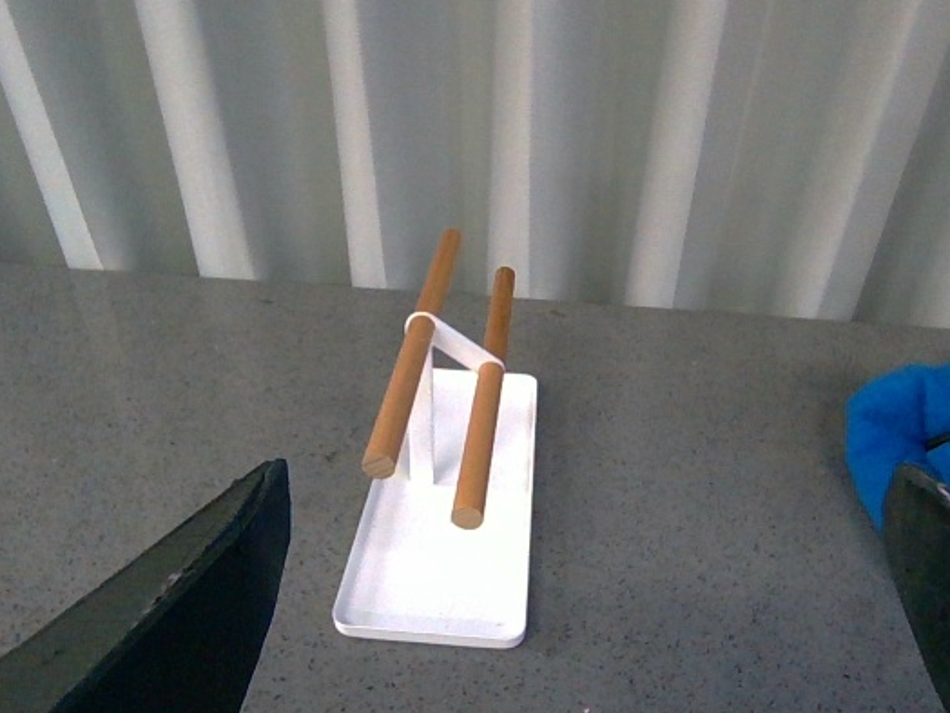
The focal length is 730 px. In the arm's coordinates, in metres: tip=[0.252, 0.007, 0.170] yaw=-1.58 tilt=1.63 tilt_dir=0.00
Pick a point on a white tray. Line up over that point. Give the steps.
White tray: at (428, 581)
Spot straight below the gripper: below the picture
Offset right in the picture ≈ -0.053 m
Offset up in the picture ≈ 0.236 m
Picture right, in the arm's axes = (cos(yaw), sin(yaw)) = (cos(-1.58), sin(-1.58)) = (-0.009, -1.000)
Picture up, in the arm's axes = (-sin(yaw), cos(yaw)) = (1.000, -0.009)
Move = offset right × picture right + offset up × picture up = -0.053 × (-0.009, -1.000) + 0.236 × (1.000, -0.009) = (0.236, 0.051) m
Target = tip + move = (0.252, 0.007) + (0.236, 0.051) = (0.488, 0.058) m
Length of the move = √(0.236² + 0.051²) = 0.241 m
Already lined up (within 0.02 m)? 0.241 ≥ 0.02, so no
